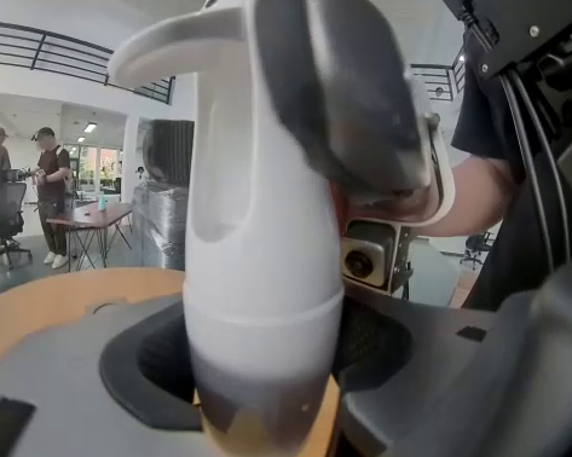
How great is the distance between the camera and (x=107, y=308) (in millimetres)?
444

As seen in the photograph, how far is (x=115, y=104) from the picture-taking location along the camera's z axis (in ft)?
9.227

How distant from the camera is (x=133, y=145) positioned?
374.1 centimetres

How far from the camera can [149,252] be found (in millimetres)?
1579

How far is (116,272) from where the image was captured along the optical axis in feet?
2.500

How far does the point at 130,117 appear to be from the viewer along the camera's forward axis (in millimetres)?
3325

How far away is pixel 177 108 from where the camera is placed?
162.62 inches

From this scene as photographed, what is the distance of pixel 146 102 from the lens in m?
3.562

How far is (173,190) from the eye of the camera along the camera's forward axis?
1454mm
